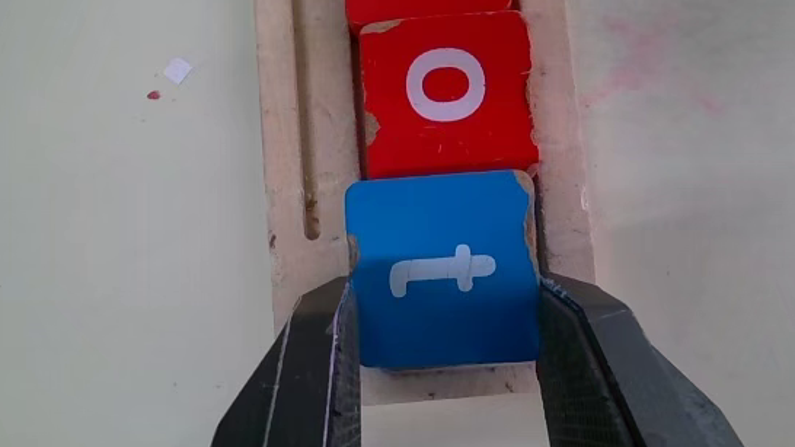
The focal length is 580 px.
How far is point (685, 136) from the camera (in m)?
0.11
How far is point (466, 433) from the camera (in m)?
0.10
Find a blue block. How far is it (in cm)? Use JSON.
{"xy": [443, 245], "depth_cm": 9.0}
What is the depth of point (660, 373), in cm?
6.4
